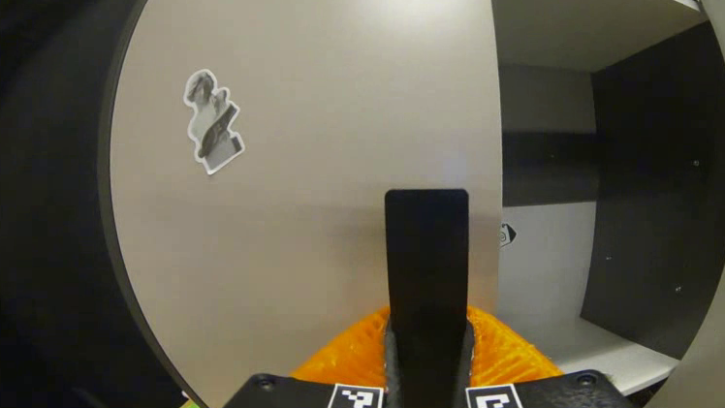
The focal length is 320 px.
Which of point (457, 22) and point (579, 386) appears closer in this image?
point (579, 386)

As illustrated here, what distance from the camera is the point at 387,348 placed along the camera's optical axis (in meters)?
0.107

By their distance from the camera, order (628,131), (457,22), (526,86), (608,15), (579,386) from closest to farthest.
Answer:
(579,386)
(457,22)
(608,15)
(628,131)
(526,86)

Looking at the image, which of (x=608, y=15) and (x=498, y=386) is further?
(x=608, y=15)

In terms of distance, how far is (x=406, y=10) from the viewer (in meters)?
0.134

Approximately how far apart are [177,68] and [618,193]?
0.498 meters

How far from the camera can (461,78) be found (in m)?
0.137

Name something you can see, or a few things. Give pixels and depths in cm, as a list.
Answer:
- dark side panel (659, 186): 22.5 cm

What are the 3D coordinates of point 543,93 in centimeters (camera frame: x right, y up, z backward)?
(25.9, 18.2, -36.9)

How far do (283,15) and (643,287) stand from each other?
1.541 feet

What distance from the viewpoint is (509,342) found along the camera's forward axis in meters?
0.094

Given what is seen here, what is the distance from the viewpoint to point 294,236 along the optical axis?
16.0 centimetres

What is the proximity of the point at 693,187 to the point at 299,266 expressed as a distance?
0.348 meters

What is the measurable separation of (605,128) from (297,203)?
0.432 meters

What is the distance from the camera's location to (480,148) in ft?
0.465

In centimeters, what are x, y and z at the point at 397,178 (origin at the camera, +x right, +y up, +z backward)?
(1.7, 1.4, -14.8)

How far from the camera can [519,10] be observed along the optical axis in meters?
0.202

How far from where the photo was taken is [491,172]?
142 mm
